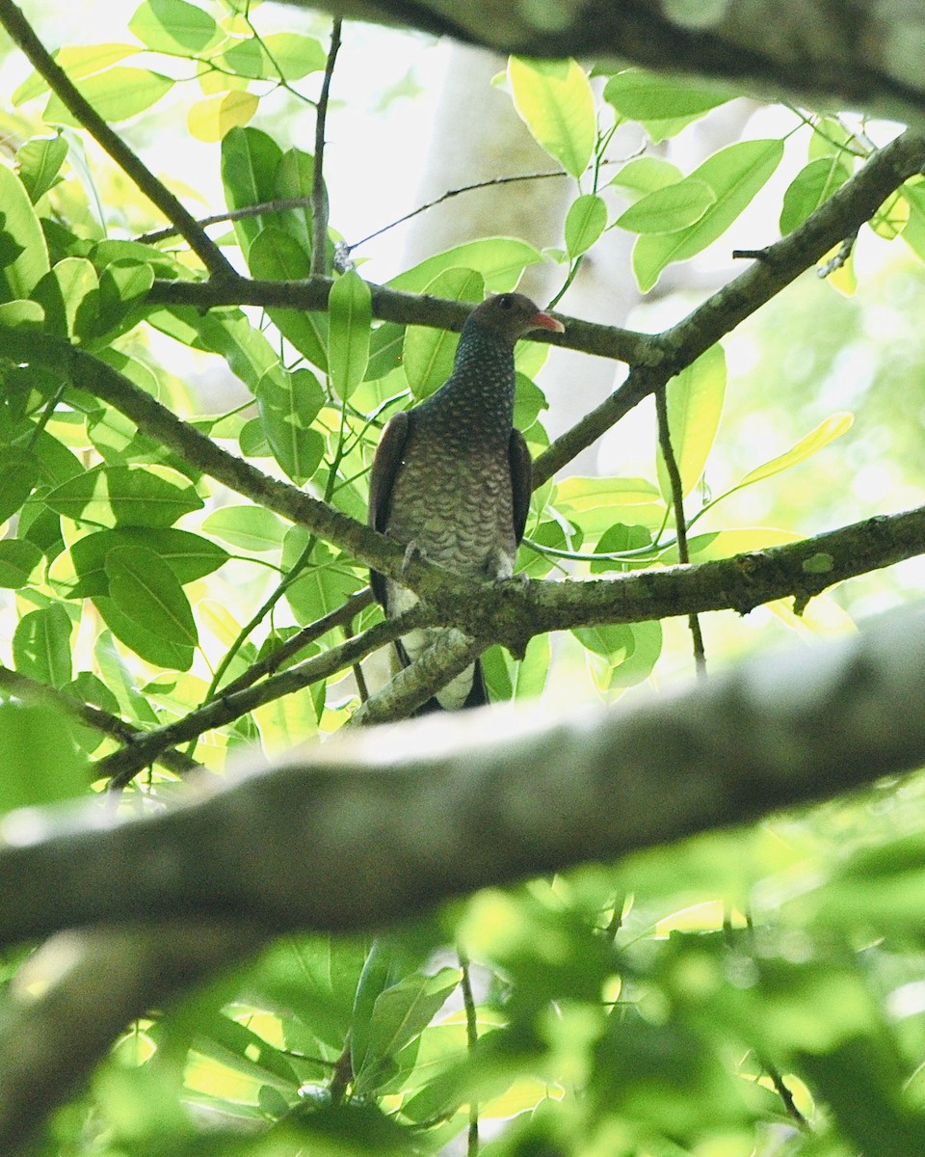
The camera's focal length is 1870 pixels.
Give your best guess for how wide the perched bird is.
roughly 0.1 m
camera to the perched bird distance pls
Its depth is about 1.2 m.
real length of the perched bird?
About 0.3 m, I think.
